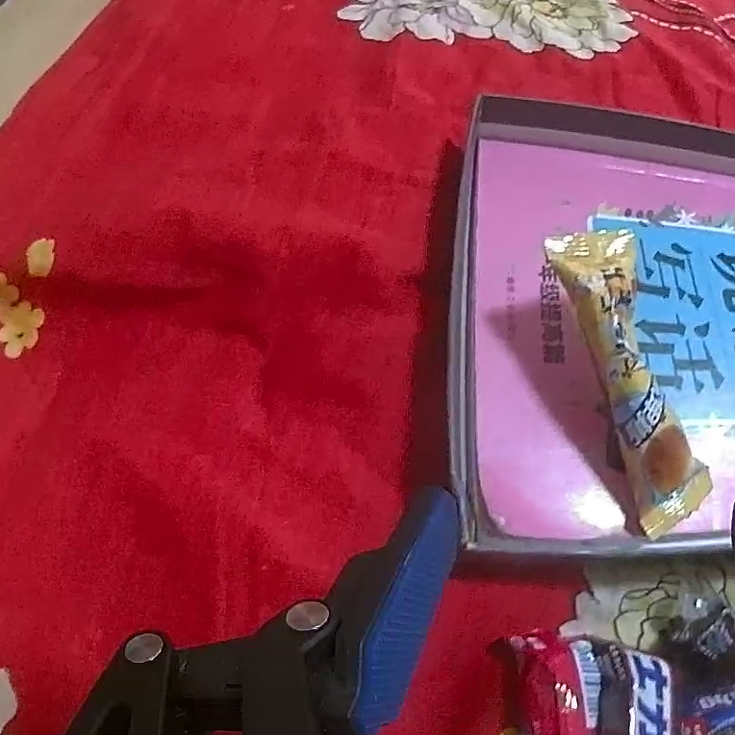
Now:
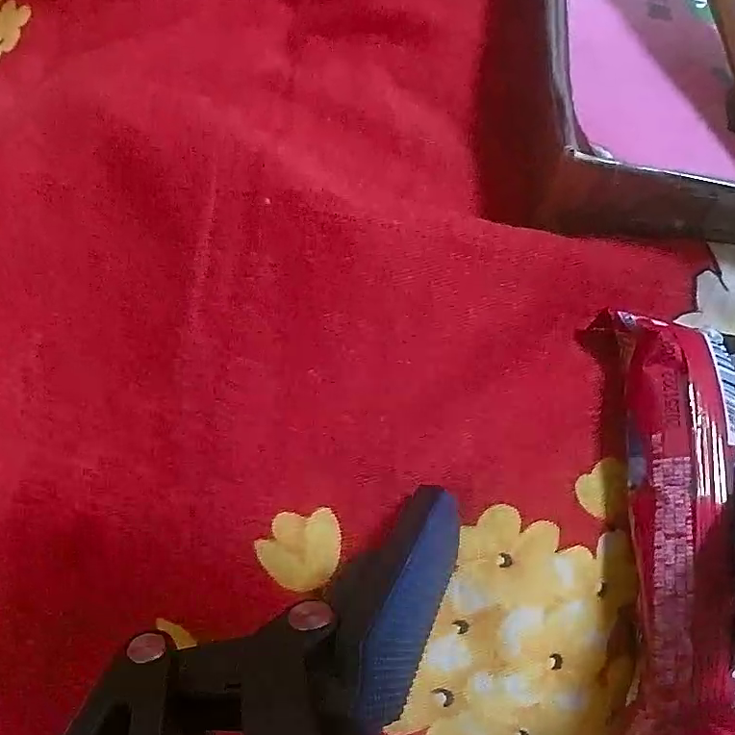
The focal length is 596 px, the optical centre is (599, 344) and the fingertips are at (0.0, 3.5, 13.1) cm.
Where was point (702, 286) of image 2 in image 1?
[580, 602]
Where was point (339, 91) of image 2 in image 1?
[302, 455]
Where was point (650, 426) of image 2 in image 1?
[533, 715]
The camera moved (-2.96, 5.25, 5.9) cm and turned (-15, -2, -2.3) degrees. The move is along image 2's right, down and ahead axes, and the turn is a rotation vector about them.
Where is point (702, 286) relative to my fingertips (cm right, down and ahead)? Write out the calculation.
Match in image 1: (580, 602)
Lens distortion: too large to triangulate
Depth ≈ 15.3 cm
Right of the camera = (x - centre x) × depth / focal length = (702 - 599) × 15.3 / 596 = 2.6 cm
Down from the camera = (y - centre y) × depth / focal length = (286 - 344) × 15.3 / 596 = -1.5 cm
From the fingertips = (right, down, depth) - fingertips = (2.6, -1.5, 15.3) - (0.0, 3.5, 13.1) = (2.6, -5.0, 2.2) cm
Is that point where the fingertips would close? no
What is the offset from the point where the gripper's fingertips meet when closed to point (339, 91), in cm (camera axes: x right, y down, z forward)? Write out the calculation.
Match in image 1: (302, 455)
Lens distortion: too large to triangulate
Depth ≈ 14.0 cm
Right of the camera ≈ -7.1 cm
Down from the camera ≈ -6.9 cm
From the fingertips = (right, down, depth) - fingertips = (-7.1, -6.9, 14.0) - (0.0, 3.5, 13.1) = (-7.1, -10.4, 0.9) cm
Is that point where the fingertips would close? no
